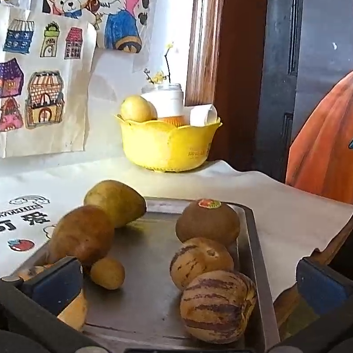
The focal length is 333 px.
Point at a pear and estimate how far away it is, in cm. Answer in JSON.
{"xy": [116, 202], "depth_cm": 35.2}
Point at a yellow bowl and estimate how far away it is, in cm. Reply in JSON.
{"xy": [170, 144], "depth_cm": 57.6}
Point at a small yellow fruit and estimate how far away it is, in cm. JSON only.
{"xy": [107, 271], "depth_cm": 24.8}
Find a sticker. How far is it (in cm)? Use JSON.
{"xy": [209, 204], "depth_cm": 32.0}
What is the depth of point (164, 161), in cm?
59.6
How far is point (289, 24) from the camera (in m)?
0.771
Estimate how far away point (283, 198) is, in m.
0.530
